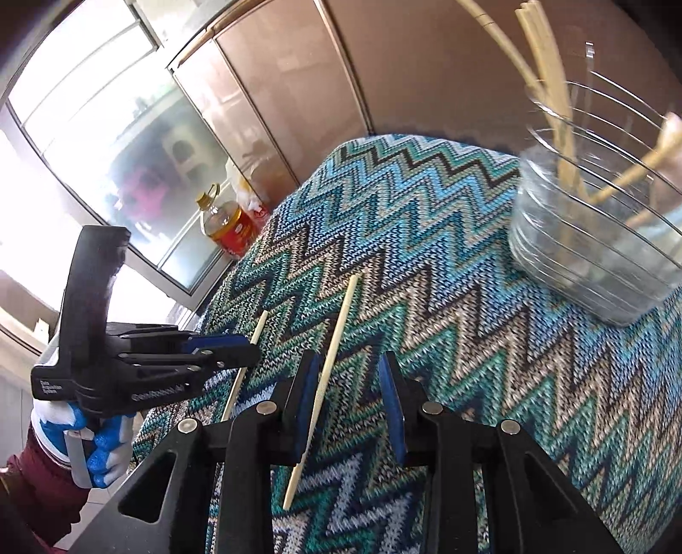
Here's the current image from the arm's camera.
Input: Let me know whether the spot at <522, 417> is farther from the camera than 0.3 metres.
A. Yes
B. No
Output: B
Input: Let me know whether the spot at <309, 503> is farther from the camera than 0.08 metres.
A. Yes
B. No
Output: A
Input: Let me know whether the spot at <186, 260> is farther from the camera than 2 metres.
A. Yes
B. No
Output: B
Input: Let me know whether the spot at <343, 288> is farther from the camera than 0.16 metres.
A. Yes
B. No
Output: A
